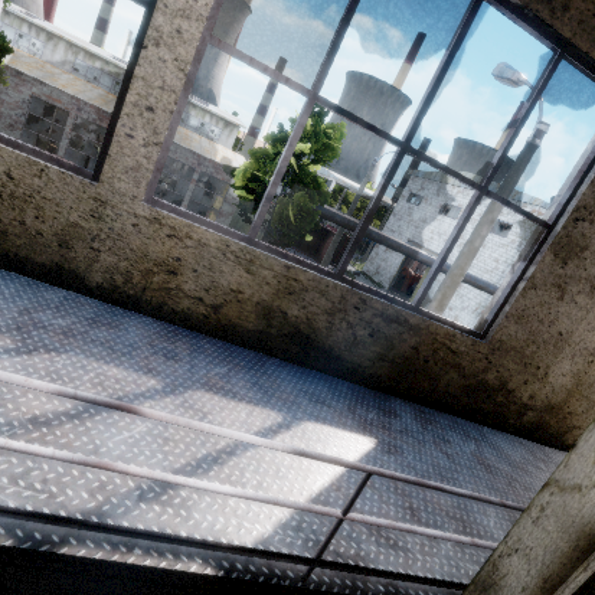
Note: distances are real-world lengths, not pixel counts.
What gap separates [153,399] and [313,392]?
164 cm

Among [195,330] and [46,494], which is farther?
[195,330]

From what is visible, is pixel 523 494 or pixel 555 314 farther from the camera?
pixel 555 314

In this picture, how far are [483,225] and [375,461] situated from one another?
25.0 feet

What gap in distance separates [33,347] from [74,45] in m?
46.0

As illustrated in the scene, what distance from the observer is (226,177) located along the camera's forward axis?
80.7ft

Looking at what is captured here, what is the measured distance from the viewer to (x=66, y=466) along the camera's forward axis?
208cm

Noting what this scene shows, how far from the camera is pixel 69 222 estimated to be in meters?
3.61

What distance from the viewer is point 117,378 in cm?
293

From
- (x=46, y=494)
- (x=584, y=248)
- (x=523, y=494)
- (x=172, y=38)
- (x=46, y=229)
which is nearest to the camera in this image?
(x=46, y=494)

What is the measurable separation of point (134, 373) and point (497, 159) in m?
3.68

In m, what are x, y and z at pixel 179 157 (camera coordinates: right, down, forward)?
(-6.09, -7.11, 23.69)

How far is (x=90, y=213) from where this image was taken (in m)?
3.62

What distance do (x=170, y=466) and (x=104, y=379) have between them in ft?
2.63

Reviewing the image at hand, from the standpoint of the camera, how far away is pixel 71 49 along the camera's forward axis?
1555 inches

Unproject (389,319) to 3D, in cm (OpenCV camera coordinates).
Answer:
(91, 22, 462)

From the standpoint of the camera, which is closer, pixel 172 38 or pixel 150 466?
pixel 150 466

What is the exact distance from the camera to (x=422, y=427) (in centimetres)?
454

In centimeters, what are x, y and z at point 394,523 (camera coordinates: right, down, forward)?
(45, 106, 212)

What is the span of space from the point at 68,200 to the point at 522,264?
434 centimetres

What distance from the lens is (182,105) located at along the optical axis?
141 inches

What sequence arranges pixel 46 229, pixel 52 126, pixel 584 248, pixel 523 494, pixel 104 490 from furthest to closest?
1. pixel 52 126
2. pixel 584 248
3. pixel 523 494
4. pixel 46 229
5. pixel 104 490

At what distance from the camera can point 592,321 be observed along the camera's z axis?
17.2 ft
